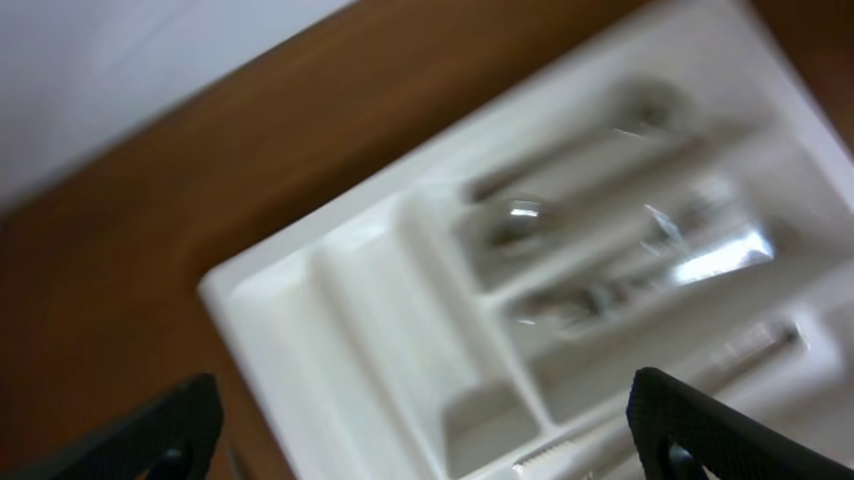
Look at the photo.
* **the container at (360, 332) horizontal side vs hand:** left
* **end effector to the container at (360, 332) axial:** 22.0 centimetres
